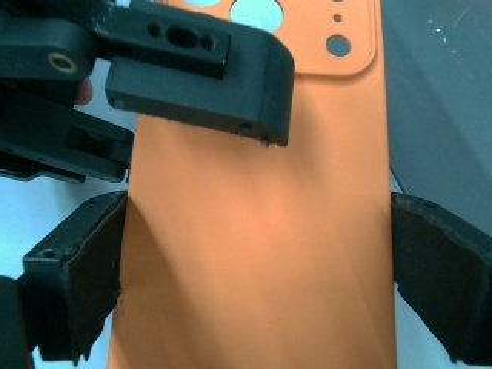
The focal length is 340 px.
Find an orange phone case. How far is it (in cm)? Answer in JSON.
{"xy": [259, 231], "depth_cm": 8.0}
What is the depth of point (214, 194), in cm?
8.2
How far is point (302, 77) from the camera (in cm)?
8.7
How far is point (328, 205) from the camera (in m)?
0.081
